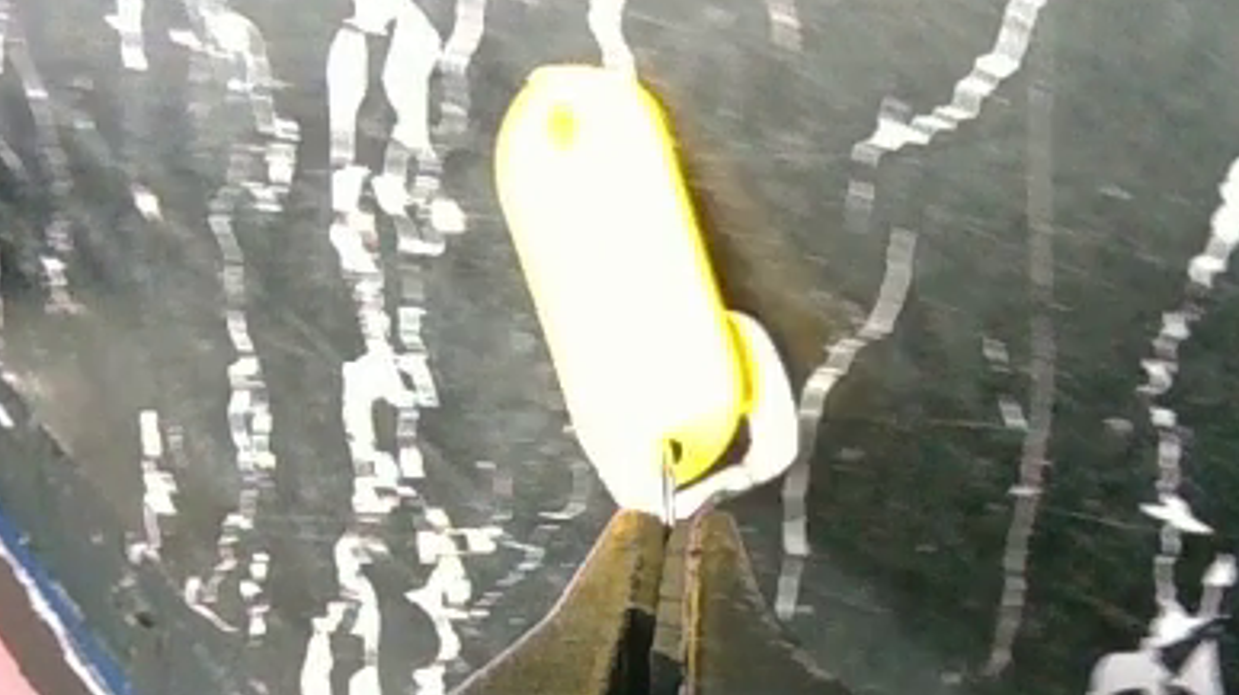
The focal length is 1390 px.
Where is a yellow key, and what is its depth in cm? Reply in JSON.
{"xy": [651, 363], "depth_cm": 15.4}
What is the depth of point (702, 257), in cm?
15.4
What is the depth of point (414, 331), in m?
0.205
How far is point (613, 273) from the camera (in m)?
0.154
